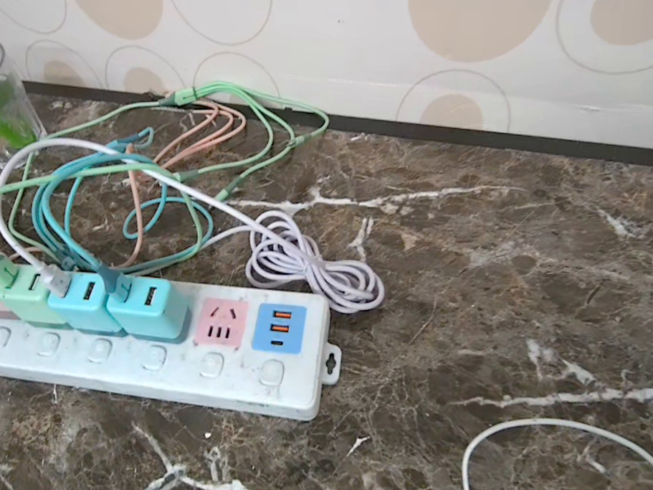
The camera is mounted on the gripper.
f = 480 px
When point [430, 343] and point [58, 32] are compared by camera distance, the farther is point [58, 32].
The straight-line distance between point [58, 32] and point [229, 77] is 20.0 cm.
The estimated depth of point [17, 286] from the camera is 29.9 cm.
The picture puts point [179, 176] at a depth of 43.9 cm.
